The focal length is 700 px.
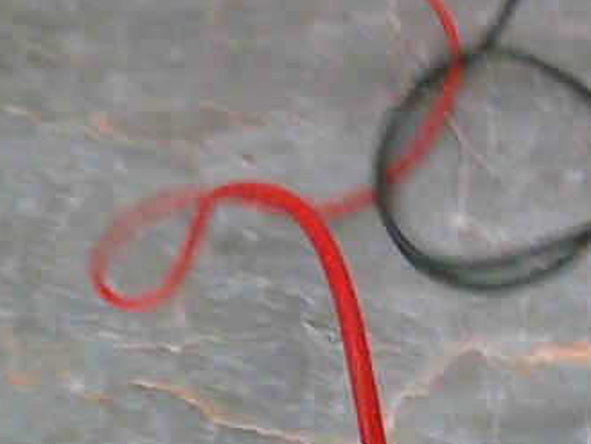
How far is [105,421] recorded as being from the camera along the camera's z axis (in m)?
0.253

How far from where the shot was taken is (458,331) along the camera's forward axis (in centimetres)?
21.6

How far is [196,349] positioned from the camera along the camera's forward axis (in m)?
0.248

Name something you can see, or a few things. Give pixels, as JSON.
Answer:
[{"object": "loose red cable", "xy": [351, 319]}]

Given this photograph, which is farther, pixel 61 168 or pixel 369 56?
pixel 61 168

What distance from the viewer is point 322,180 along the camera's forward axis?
0.250 metres

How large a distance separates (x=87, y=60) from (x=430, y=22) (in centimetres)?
14.2

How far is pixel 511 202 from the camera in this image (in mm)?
223

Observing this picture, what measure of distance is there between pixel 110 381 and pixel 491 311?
0.449ft

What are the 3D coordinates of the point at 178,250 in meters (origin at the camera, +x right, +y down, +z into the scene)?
(-0.041, 0.011, 0.263)

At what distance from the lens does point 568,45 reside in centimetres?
23.2

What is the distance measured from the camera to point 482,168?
0.230 m

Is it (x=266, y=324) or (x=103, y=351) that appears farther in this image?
(x=103, y=351)

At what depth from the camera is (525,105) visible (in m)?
0.231

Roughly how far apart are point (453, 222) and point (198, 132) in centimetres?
10.5

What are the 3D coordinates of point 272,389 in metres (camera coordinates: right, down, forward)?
(-0.007, 0.056, 0.234)

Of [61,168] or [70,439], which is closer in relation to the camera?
[70,439]

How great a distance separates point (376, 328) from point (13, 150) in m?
0.172
